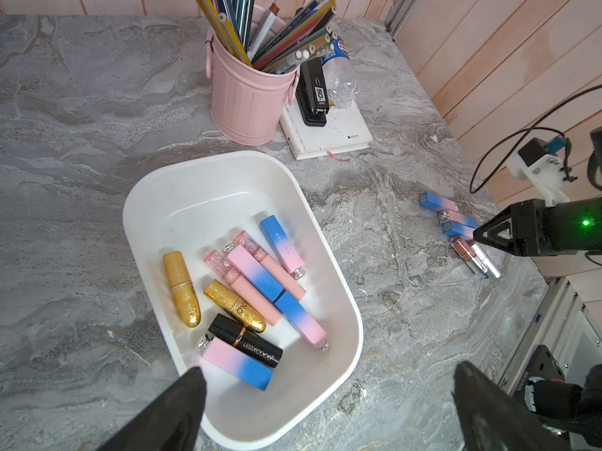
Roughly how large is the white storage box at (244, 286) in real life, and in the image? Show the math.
Physical size ~ 24.4 cm
Opposite edges: (191, 161), (301, 418)
Apparent size = sqrt((301 - 191)**2 + (418 - 161)**2) = 280 px
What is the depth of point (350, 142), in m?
0.412
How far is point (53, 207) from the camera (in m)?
0.244
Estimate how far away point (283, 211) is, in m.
0.320
